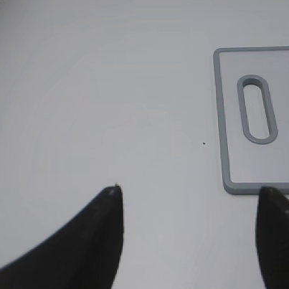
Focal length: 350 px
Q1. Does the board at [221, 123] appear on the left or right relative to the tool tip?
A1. Pretty sure it's right.

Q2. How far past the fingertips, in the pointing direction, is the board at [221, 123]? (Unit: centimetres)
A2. About 29.7 centimetres, forward only.

